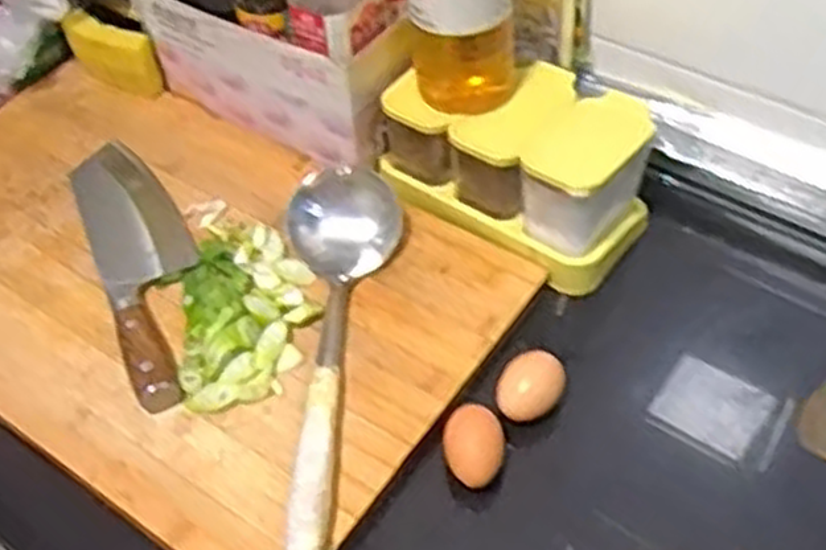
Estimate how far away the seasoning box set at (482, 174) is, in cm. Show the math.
Opposite edges: (379, 167), (647, 167)
Actual span ~ 22.1 cm
Apparent span = 647 - 379 = 268 px
Focal length ~ 980 px
Depth = focal length * actual span / apparent span = 980 * 22.1 / 268 = 80.8 cm
